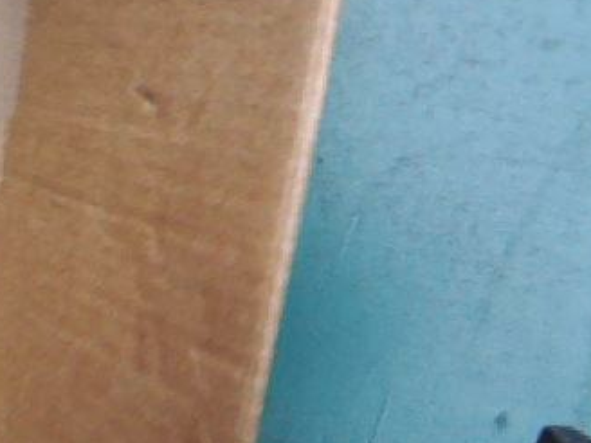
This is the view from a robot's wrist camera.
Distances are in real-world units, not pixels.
<question>How far is the point at column 543, row 134 from the point at column 548, row 213? Roughly is fine.</question>
<answer>21 mm</answer>
<question>Please tell me the depth of the point at column 548, row 213 as seen from the camera. Roughly is fine.</question>
<answer>247 mm</answer>
<question>Estimate the distance that separates the point at column 586, row 76 and the point at column 262, row 67. Roughly is fine.</question>
<answer>134 mm</answer>
<question>Can you tell if the point at column 579, row 278 is closer to the camera than the point at column 170, row 226? Write 1 for yes and 0 for no.</question>
<answer>0</answer>
